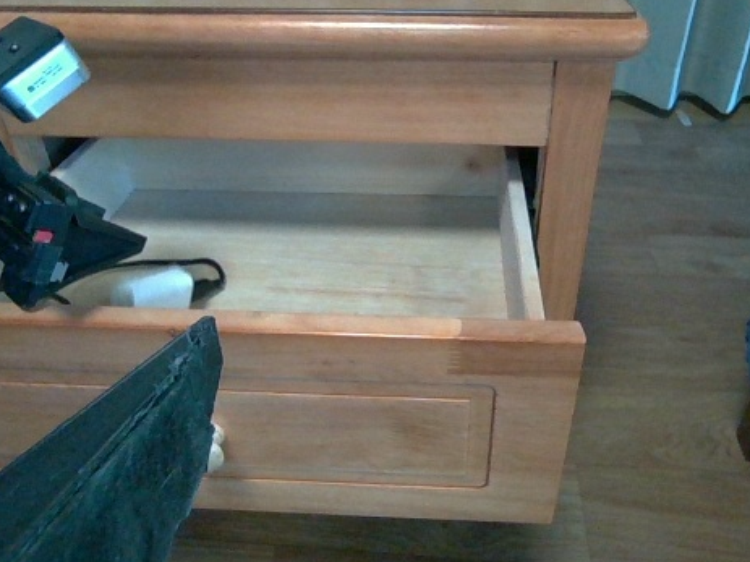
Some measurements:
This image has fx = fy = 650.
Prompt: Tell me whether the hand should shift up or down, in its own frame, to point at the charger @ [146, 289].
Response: Down

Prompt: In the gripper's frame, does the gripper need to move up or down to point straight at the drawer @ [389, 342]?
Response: Down

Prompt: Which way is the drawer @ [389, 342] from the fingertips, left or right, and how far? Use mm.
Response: Left 23 mm

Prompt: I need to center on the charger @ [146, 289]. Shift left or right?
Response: Left

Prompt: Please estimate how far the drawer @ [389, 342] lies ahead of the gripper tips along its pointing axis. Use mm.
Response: 140 mm

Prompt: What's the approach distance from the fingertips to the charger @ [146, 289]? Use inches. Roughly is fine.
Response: 11 in

